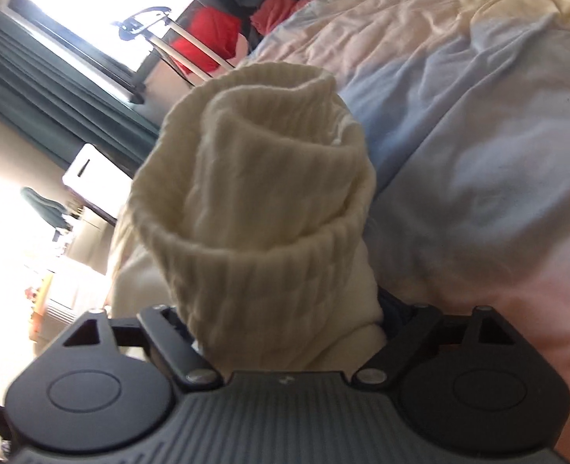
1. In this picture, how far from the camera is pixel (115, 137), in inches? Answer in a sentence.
The distance from the camera to pixel (115, 137) is 58.2in.
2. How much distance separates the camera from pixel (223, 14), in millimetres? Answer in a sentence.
The estimated depth of pixel (223, 14) from the camera is 924mm.
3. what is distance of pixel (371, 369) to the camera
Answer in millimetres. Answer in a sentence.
Seen from the camera, pixel (371, 369) lies at a depth of 63mm.
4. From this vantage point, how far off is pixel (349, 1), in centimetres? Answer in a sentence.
The camera sees pixel (349, 1) at a depth of 38.5cm.
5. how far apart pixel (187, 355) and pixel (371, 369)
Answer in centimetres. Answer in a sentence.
From pixel (187, 355) to pixel (371, 369) it is 4.6cm.
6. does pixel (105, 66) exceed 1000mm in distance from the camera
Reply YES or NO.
YES.
